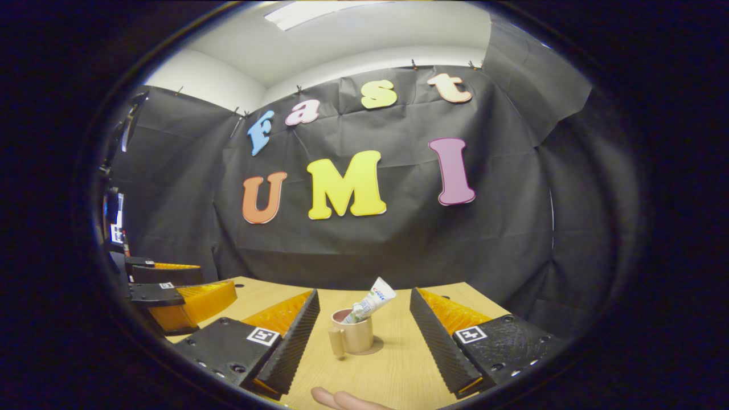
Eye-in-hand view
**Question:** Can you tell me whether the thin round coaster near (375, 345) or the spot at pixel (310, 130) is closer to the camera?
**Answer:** The closer one is the thin round coaster near (375, 345).

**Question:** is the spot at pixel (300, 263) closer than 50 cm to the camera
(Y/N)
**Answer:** N

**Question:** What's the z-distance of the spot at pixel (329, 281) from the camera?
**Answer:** Looks like 74.6 cm.

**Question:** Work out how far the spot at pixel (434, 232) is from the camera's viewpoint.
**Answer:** I'd say 66.5 cm.

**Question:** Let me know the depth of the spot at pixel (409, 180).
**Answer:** It's roughly 71.7 cm from the lens.

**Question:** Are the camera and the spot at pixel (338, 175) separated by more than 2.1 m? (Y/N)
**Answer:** N

